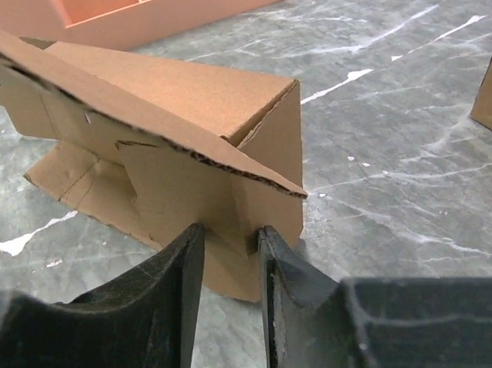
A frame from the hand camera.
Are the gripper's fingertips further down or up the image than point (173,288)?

In the image, the gripper's fingertips appear further up.

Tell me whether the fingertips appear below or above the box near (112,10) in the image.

The fingertips appear below the box near (112,10) in the image.

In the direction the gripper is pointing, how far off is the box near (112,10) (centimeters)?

30.6 cm forward.

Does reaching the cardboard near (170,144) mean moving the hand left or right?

Left, that's it.

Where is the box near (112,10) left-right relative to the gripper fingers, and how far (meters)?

Best guess: 0.140 m to the left.

